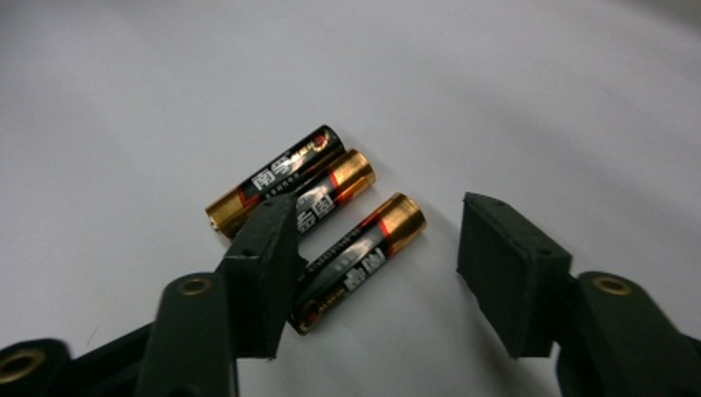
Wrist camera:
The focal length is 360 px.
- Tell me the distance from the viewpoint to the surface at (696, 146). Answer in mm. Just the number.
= 118
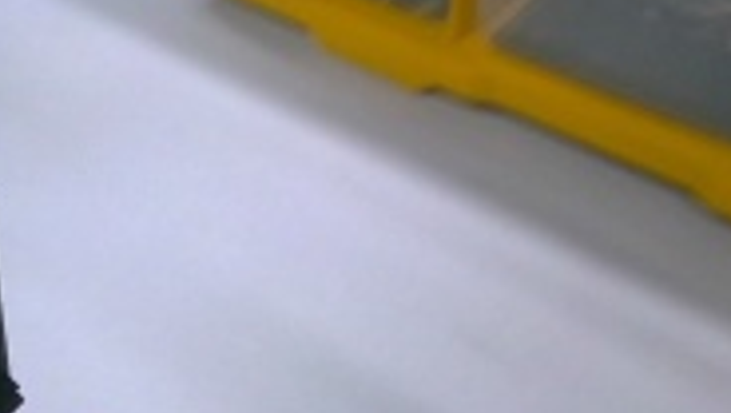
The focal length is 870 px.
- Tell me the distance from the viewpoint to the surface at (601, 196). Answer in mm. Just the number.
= 299
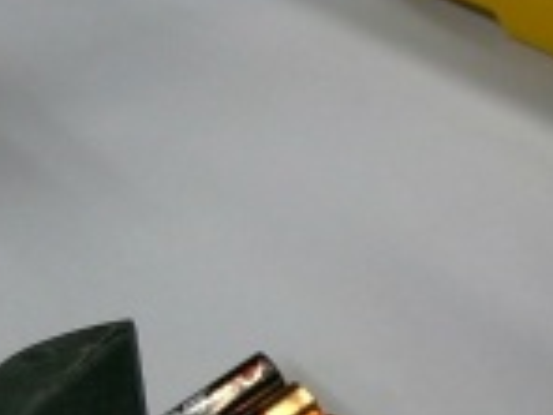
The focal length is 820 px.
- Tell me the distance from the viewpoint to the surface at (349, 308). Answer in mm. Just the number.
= 231
